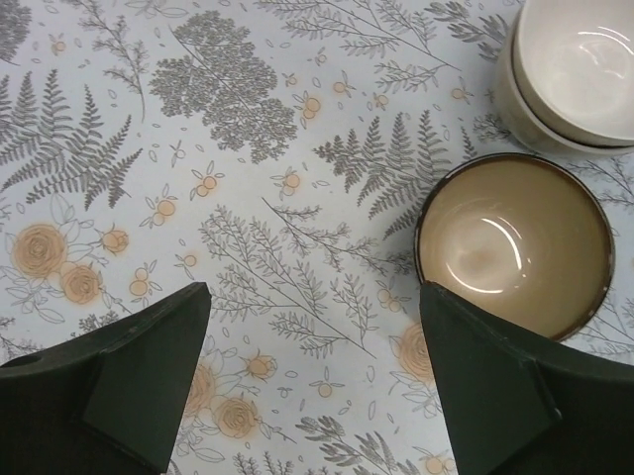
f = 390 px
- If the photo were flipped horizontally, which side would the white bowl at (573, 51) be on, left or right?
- left
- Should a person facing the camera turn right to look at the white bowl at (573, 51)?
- no
